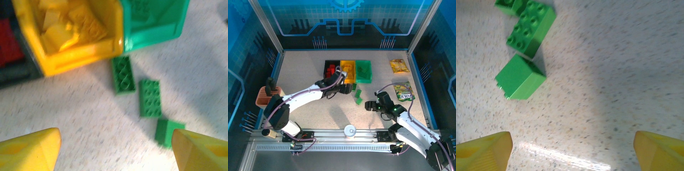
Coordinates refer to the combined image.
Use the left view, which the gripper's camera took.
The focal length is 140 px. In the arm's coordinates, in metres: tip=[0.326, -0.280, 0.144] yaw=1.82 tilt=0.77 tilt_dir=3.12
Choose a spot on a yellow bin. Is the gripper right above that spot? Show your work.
Yellow bin: pixel (76, 58)
Where the gripper would land: (95, 128)
Gap right in the picture ≈ -0.035 m
Gap up in the picture ≈ 0.095 m
Picture right, in the arm's axes = (cos(yaw), sin(yaw)) = (cos(1.82), sin(1.82)) = (-0.247, 0.969)
Picture up, in the arm's axes = (-sin(yaw), cos(yaw)) = (-0.969, -0.247)
Move = gap right · picture right + gap up · picture up = -0.035 · (-0.247, 0.969) + 0.095 · (-0.969, -0.247) = (-0.083, -0.057) m
Goal = tip + move = (0.326, -0.280) + (-0.083, -0.057) = (0.243, -0.337) m
Distance to move = √((-0.083)² + (-0.057)²) = 0.101 m
Lined up (within 0.02 m)? 0.101 ≥ 0.02, so no
